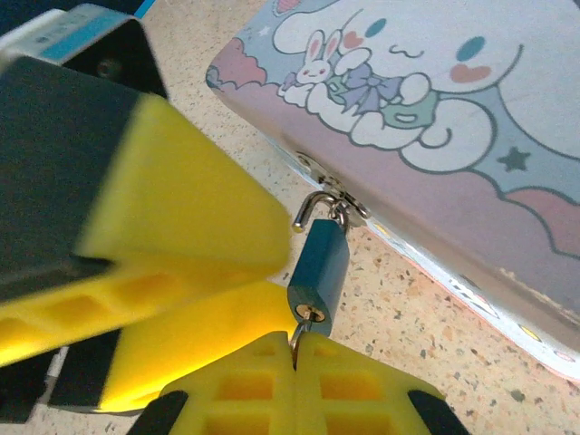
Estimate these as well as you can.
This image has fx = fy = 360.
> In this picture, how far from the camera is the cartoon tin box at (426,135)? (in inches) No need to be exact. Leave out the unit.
3
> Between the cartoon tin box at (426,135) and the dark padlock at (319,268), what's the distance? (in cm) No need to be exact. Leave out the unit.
4
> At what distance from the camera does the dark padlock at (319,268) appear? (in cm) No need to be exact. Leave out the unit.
9
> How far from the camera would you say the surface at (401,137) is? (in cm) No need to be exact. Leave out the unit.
9
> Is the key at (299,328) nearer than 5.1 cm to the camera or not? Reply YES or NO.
NO
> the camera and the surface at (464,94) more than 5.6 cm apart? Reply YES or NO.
YES
